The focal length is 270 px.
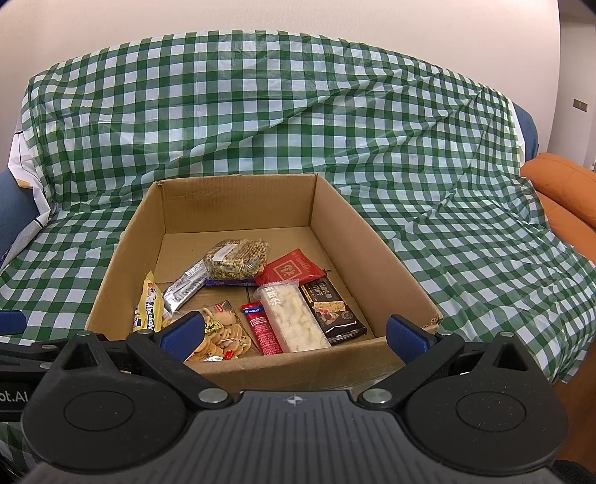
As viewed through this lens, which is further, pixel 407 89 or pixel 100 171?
pixel 407 89

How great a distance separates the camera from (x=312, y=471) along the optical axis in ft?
0.12

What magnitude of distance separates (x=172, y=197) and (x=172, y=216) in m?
0.04

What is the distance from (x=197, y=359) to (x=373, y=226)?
470 millimetres

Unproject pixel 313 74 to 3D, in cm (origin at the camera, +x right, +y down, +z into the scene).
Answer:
(5.0, -45.5, 62.1)

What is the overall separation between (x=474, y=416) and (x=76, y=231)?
0.68 metres

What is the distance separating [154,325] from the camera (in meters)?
0.25

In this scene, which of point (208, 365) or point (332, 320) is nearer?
point (208, 365)

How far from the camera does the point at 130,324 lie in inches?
9.85

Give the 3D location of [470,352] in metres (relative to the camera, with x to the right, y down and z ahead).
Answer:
(0.057, 0.034, 0.073)

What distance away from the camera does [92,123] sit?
0.48 m

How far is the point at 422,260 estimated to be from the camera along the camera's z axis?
506 millimetres

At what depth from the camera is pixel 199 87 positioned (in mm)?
568

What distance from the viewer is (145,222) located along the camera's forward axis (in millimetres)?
347

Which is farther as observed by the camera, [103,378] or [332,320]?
[332,320]

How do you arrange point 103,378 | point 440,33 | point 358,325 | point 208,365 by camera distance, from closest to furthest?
point 103,378, point 208,365, point 358,325, point 440,33

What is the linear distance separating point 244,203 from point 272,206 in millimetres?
50

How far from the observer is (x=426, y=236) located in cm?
58.7

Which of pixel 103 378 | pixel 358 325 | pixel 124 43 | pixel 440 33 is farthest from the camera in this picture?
pixel 440 33

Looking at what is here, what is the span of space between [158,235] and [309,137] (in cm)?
44.6

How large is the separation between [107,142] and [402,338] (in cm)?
70.8

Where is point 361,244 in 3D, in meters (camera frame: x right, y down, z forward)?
(0.084, -0.006, 0.342)

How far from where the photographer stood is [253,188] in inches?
18.01
